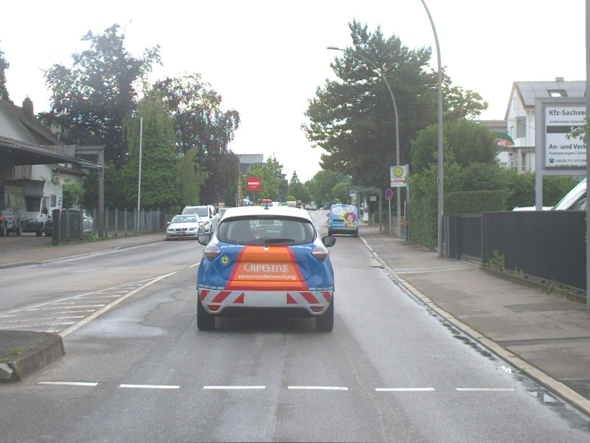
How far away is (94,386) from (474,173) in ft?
114

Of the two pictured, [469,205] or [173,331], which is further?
[469,205]

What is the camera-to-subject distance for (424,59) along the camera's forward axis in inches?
3009

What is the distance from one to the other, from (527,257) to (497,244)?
4105 millimetres

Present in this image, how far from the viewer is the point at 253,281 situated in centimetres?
1483

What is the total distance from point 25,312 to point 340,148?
59541 millimetres

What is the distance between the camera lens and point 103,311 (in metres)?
19.0

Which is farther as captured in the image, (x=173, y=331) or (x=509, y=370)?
(x=173, y=331)

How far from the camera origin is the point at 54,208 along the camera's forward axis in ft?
213

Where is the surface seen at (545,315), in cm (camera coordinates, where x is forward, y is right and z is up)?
(1834, 362, -134)

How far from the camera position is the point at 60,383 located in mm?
11004

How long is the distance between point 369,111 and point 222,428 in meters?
68.3

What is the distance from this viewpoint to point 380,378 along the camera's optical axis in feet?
38.5

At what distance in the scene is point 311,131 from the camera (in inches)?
3097

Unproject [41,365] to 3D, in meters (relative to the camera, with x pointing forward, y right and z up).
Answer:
(11.29, -2.27, -1.28)

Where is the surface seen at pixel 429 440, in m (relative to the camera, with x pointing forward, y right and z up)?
(8.60, 0.91, -1.47)

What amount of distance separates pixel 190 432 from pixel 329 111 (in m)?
67.6

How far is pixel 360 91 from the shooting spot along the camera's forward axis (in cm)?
7471

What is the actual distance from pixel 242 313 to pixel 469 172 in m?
30.6

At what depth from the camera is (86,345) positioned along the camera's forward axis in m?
14.3

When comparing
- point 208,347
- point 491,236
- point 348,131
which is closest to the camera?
point 208,347

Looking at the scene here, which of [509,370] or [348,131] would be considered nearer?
[509,370]

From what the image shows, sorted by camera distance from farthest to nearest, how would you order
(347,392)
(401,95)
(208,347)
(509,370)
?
(401,95)
(208,347)
(509,370)
(347,392)
